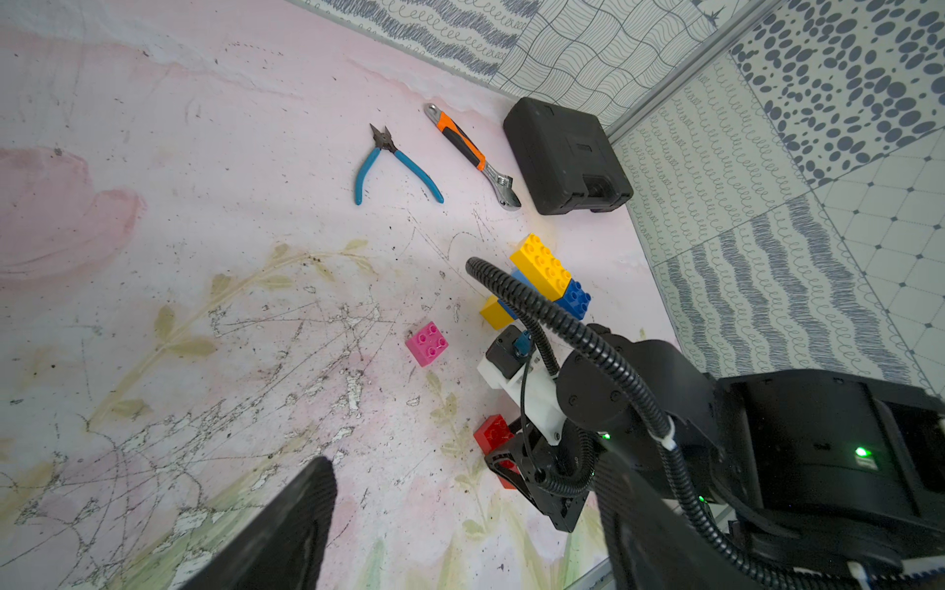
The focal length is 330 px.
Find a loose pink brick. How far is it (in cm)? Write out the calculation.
Pixel: (427, 343)
Opposite edges: (413, 355), (441, 334)
Apparent size = √((441 - 413)² + (355 - 334)²) = 35 px
Actual size ≈ 3.6 cm
Distance from the camera = focal length · actual size / apparent size = 330 · 3.6 / 35 = 33.9 cm
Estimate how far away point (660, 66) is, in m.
0.71
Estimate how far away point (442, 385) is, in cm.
35.9
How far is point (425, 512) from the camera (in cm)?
30.5
